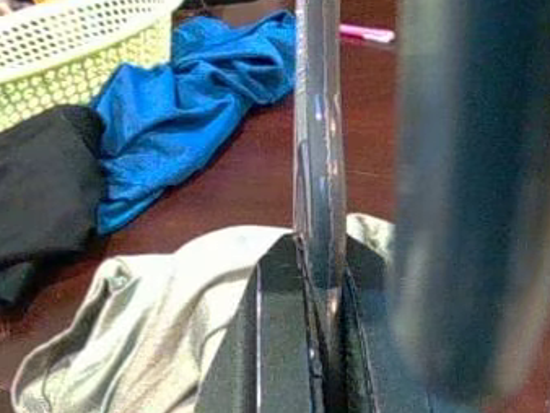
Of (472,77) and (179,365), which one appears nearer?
(472,77)

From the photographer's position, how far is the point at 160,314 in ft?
0.978

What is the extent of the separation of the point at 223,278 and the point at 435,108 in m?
0.225

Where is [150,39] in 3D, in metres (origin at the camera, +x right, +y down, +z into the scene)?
(-0.115, -0.155, 0.598)

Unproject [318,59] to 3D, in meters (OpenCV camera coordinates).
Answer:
(0.006, -0.019, 0.084)

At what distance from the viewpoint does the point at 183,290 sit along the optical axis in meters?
0.291

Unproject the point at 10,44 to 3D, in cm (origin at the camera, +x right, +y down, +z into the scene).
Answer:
(-30.3, -18.6, 73.5)

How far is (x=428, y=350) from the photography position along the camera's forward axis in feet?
0.241

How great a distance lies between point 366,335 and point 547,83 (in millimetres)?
34

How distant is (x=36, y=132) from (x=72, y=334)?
0.636ft

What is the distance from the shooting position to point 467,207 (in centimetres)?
6.7

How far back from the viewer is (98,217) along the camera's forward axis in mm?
452

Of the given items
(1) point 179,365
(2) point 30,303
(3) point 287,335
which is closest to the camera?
(3) point 287,335

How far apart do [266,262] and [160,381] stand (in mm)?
201

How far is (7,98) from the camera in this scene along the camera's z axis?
530 millimetres

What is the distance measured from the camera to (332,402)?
0.267 feet

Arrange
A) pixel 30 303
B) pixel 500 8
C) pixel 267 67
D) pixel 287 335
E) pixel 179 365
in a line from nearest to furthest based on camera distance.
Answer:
pixel 500 8 → pixel 287 335 → pixel 179 365 → pixel 30 303 → pixel 267 67

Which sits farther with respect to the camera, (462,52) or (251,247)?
(251,247)

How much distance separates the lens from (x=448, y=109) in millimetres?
65

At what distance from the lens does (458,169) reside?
0.217 ft

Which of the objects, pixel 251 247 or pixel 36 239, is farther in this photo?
pixel 36 239

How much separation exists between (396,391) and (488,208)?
0.022m

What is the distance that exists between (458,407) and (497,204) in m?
0.022
